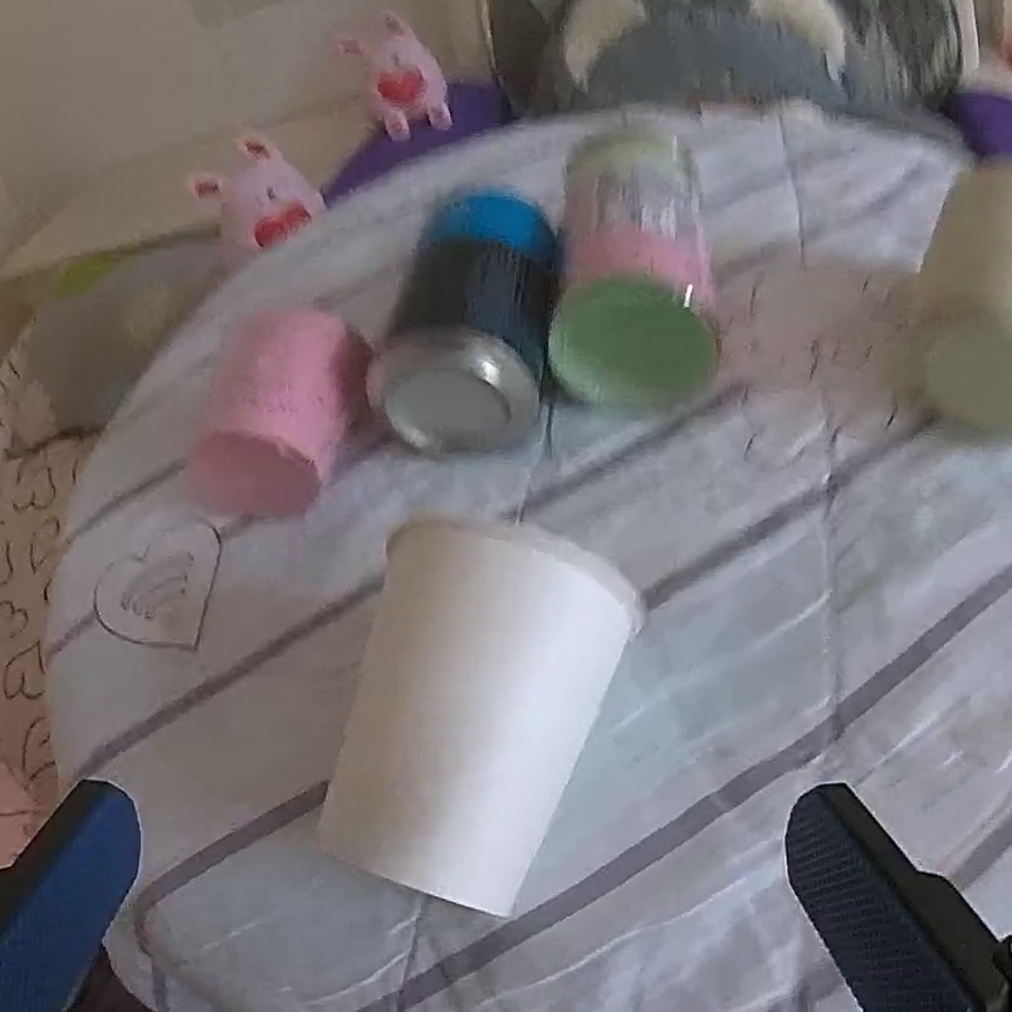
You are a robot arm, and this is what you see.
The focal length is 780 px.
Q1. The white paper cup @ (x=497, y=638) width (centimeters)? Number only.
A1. 5.9

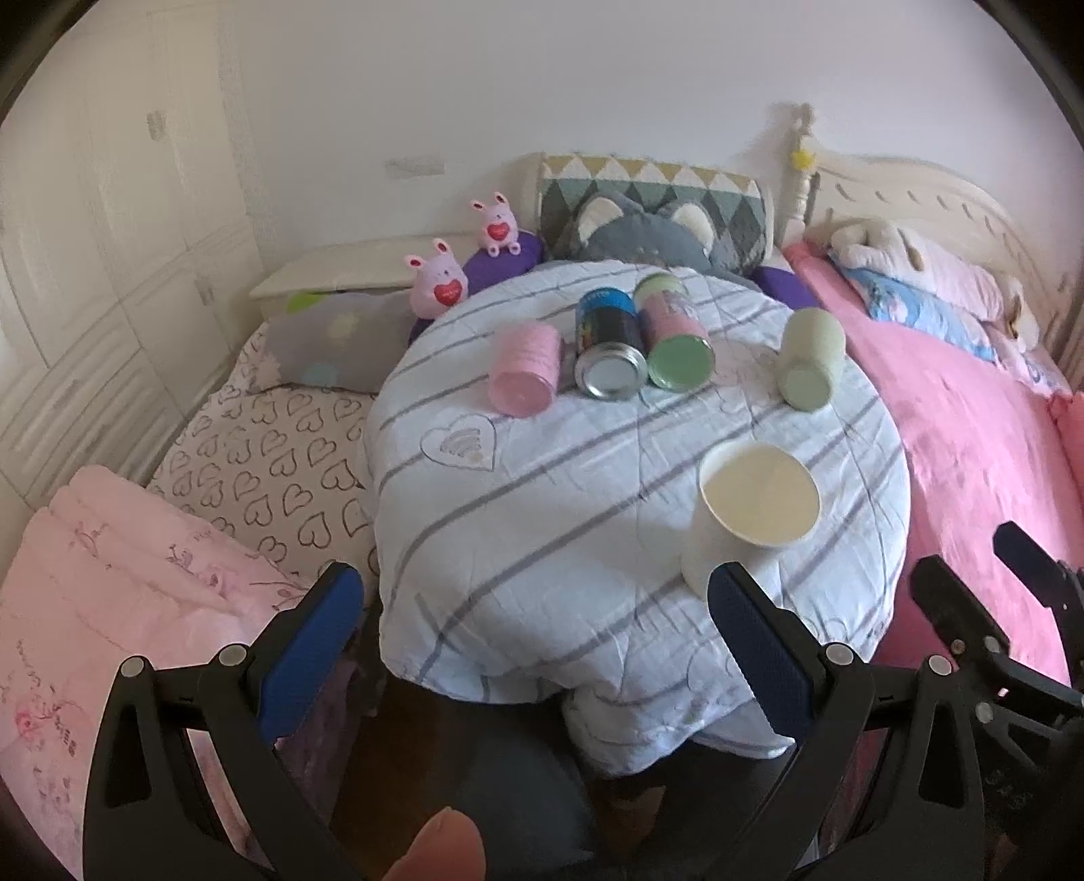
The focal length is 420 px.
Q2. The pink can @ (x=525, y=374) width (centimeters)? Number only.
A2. 5.5

